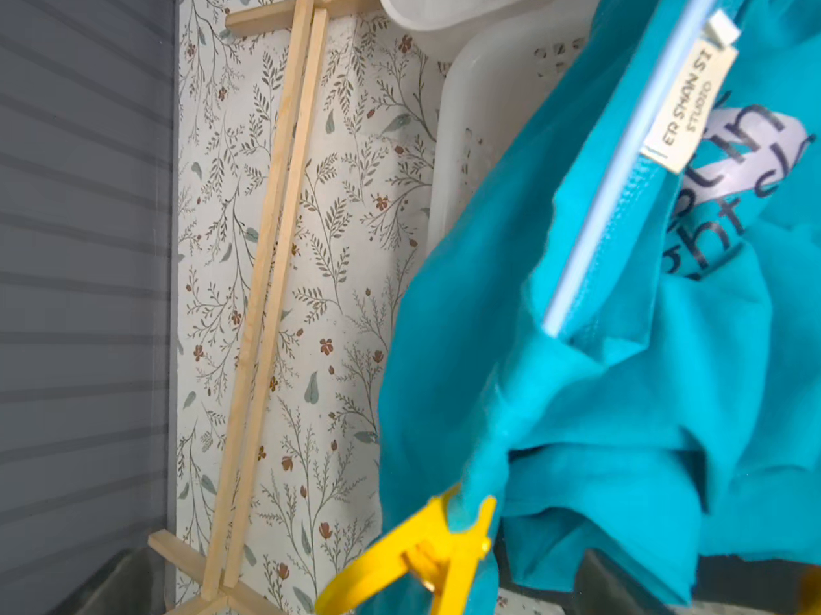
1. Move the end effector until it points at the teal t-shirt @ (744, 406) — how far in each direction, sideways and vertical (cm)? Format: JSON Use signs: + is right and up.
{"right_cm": 11.0, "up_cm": 1.2}
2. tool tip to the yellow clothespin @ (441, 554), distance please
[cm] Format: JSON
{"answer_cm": 2.2}
